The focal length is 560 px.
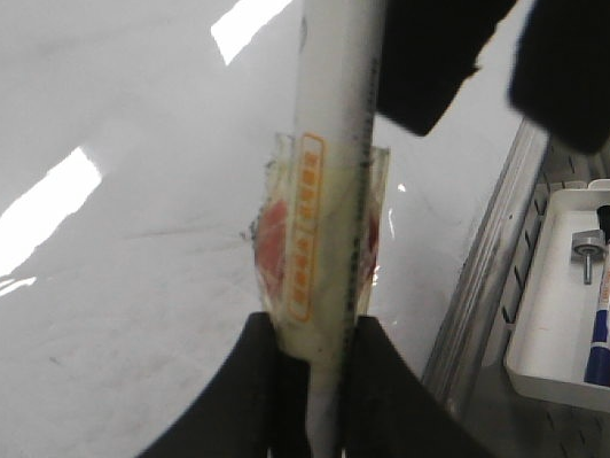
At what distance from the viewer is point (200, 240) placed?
0.784 feet

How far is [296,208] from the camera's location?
9.0 centimetres

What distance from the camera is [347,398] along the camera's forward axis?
0.10 m

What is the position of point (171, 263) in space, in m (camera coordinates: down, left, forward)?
(0.014, 0.054, 0.230)

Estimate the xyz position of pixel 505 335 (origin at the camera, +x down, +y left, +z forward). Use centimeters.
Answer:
(7.8, -14.7, 42.1)

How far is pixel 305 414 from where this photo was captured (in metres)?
0.10

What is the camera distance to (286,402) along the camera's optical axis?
0.10 meters

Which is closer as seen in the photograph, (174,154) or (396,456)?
(396,456)

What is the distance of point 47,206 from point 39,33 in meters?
0.11

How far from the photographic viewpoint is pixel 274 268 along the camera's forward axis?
102 mm

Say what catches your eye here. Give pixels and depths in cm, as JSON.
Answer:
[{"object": "white tray", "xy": [572, 324], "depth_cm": 42.9}]

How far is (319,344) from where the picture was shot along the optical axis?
0.10m

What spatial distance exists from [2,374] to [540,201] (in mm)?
466

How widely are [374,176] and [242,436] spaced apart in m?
0.05

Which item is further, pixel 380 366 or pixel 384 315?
pixel 384 315

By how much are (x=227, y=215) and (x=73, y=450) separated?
0.351ft

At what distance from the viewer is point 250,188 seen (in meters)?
0.26

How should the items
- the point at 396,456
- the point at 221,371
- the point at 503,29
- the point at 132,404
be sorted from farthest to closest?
the point at 503,29, the point at 132,404, the point at 221,371, the point at 396,456
